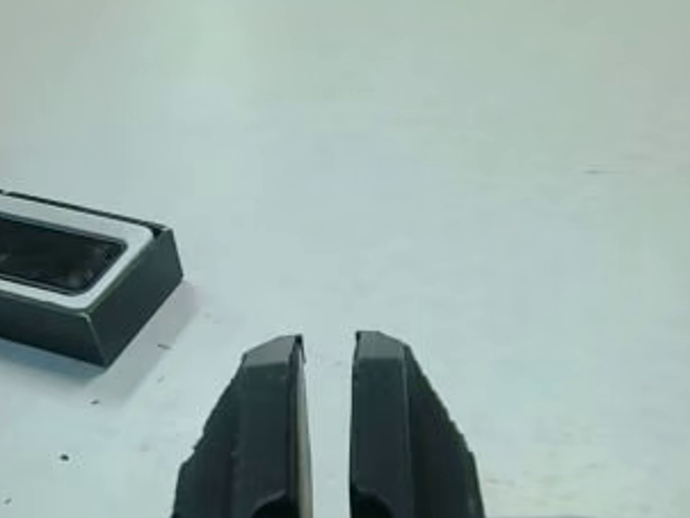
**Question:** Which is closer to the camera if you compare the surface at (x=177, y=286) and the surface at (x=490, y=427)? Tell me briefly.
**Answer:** The nearer one is the surface at (x=490, y=427).

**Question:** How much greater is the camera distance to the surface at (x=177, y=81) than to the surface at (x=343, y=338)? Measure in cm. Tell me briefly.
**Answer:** The surface at (x=177, y=81) is 15.9cm farther back.

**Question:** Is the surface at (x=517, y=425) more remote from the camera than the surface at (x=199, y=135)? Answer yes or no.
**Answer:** no

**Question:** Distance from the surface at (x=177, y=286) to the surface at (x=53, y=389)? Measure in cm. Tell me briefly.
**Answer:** I'd say 5.7cm.

